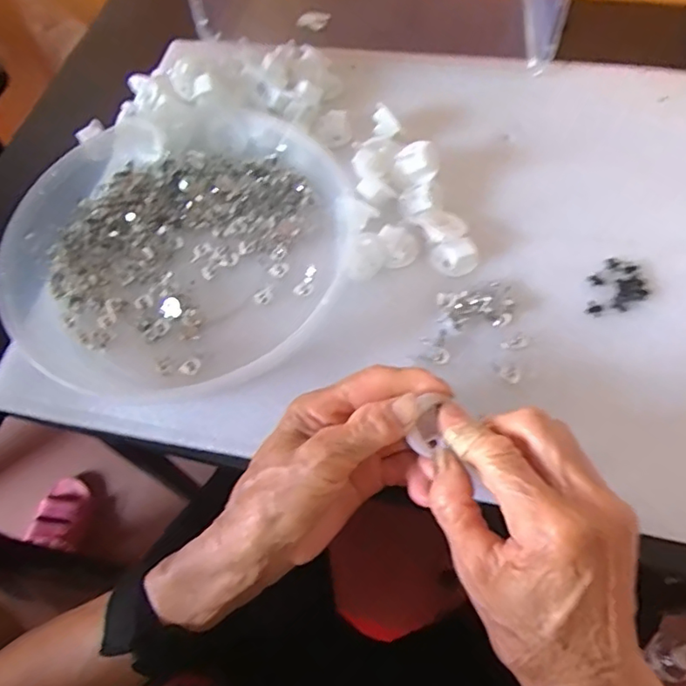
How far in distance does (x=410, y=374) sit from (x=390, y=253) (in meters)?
0.117

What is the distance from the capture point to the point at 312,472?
27.6 centimetres

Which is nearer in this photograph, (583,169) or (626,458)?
(626,458)

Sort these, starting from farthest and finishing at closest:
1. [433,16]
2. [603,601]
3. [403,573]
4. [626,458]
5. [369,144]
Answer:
1. [403,573]
2. [433,16]
3. [369,144]
4. [626,458]
5. [603,601]

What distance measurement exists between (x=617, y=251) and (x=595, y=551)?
227 mm

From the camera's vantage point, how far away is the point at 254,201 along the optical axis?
414mm

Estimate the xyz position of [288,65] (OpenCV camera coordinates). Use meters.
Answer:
(-0.044, -0.220, 0.449)

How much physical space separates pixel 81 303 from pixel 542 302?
0.306 m

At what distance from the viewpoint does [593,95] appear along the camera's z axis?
459 millimetres

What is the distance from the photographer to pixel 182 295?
0.379 meters

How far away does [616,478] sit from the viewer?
33.8 cm

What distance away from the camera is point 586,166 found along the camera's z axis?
0.427 meters

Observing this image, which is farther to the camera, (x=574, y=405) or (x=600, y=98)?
(x=600, y=98)

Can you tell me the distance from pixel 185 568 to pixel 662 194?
15.61 inches

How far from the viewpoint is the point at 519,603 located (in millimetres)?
241

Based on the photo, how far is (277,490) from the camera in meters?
0.278

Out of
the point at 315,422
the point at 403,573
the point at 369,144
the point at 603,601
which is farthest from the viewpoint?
the point at 403,573

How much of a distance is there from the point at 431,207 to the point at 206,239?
6.34 inches

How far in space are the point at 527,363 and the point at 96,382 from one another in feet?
0.886

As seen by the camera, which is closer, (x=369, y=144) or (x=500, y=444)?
(x=500, y=444)

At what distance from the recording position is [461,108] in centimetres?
45.1

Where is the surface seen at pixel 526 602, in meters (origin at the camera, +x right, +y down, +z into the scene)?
(0.075, 0.107, 0.239)

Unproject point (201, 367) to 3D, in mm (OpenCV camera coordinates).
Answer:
(-90, 15, 363)
